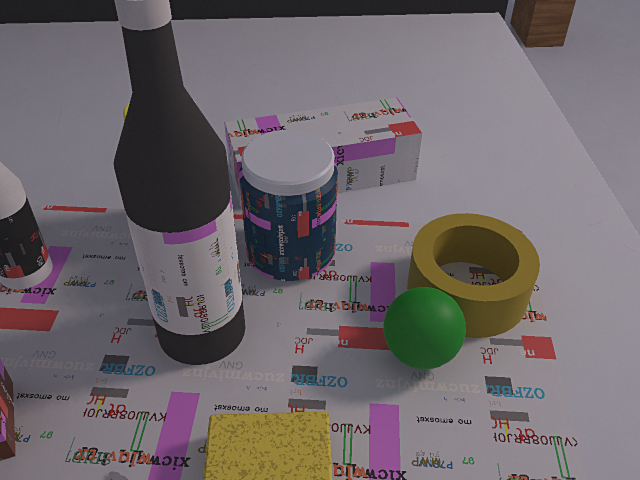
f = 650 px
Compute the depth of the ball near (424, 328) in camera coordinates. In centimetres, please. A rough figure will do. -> 50 cm
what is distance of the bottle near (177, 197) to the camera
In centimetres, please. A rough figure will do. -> 42 cm
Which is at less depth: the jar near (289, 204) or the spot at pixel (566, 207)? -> the jar near (289, 204)
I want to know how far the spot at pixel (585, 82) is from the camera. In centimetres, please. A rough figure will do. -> 219 cm
